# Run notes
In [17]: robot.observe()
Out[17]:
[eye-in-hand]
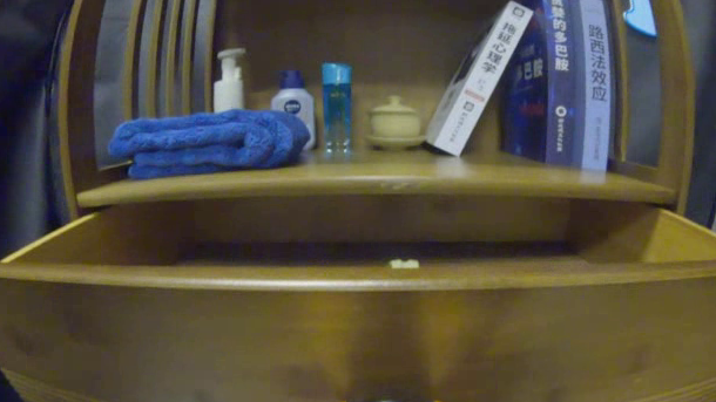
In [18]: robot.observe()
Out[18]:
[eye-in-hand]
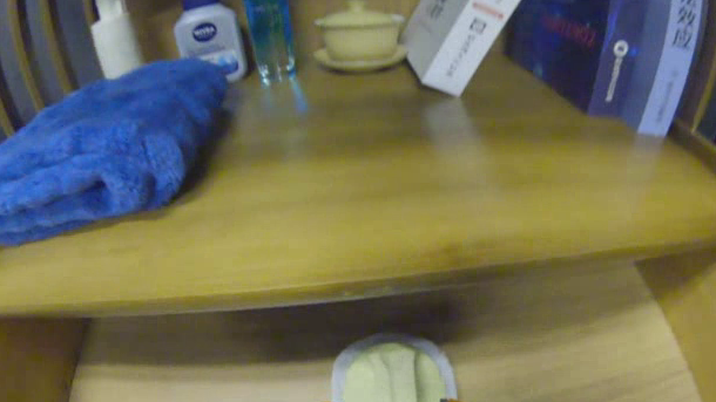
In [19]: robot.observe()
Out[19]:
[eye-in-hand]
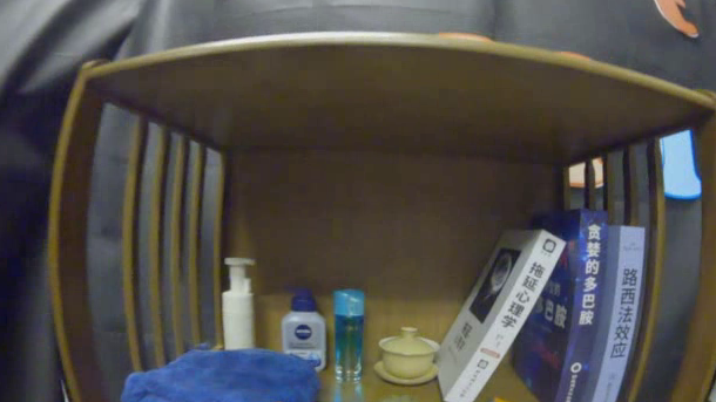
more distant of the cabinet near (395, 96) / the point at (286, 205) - the point at (286, 205)
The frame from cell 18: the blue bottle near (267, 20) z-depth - 0.307 m
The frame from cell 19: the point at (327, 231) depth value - 0.583 m
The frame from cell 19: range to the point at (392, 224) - 0.578 m
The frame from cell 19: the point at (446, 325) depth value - 0.548 m
